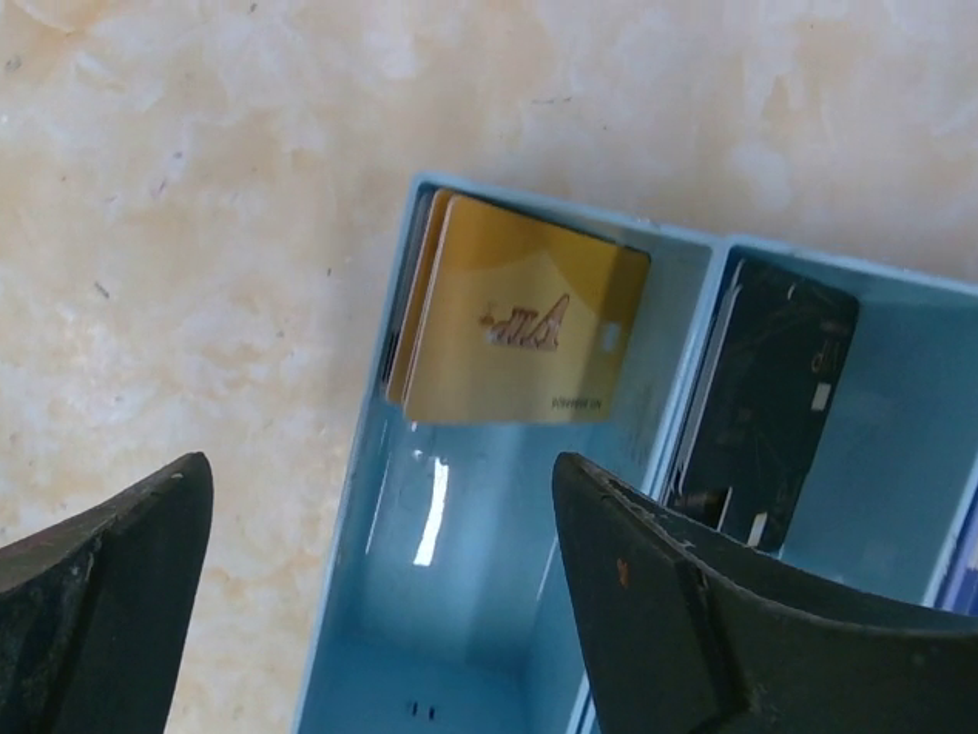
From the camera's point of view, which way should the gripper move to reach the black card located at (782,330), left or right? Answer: right
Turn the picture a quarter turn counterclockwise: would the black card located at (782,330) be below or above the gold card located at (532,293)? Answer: above
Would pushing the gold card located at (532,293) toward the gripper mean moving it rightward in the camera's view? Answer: no
